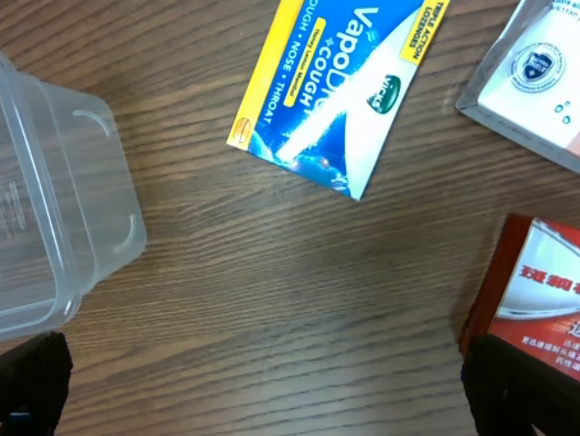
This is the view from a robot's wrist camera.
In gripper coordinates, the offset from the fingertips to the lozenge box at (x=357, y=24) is 0.048 metres to the right, 0.067 metres up and 0.156 metres forward.
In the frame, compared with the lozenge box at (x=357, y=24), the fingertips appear lower.
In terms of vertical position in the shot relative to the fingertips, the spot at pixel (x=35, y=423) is further down.
